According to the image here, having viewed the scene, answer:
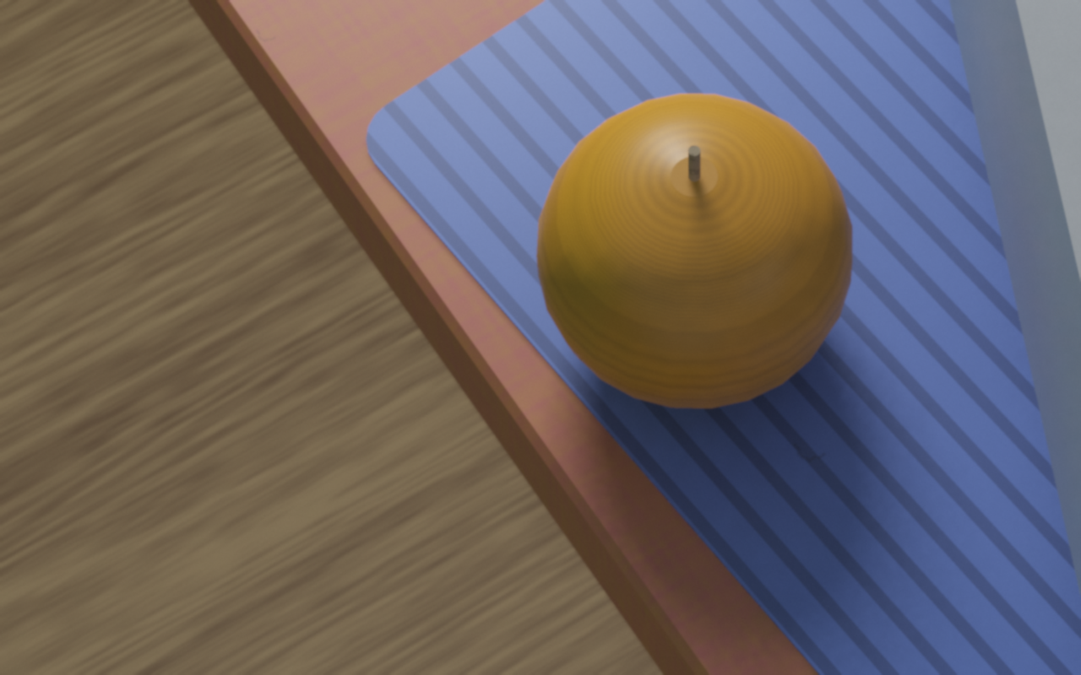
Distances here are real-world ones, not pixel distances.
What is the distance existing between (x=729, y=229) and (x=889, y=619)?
0.300 ft

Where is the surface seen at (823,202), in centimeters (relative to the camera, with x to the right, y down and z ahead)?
(5.9, -2.8, 75.1)

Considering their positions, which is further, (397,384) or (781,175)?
(397,384)

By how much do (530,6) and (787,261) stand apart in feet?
0.41

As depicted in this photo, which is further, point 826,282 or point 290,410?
point 290,410

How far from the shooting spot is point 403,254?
810 mm

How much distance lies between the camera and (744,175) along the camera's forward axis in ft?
2.44

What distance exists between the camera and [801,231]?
0.74 m

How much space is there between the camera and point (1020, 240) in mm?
779

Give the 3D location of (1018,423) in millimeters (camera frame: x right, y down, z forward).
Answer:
(103, 18, 782)

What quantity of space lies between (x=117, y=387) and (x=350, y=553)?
0.14 metres

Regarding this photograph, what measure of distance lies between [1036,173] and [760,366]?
0.07 meters

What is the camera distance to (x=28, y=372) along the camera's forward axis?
170.7cm

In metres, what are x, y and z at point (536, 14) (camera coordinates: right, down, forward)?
(-0.001, -0.074, 0.837)

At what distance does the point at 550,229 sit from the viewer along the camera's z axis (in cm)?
75.7

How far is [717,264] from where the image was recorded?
73.8 cm

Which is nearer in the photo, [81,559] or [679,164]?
[679,164]

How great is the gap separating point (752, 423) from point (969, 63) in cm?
10.0

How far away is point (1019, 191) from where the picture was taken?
77.1cm

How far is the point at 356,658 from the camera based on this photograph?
1.63 meters

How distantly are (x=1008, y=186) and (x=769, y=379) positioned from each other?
2.87 inches
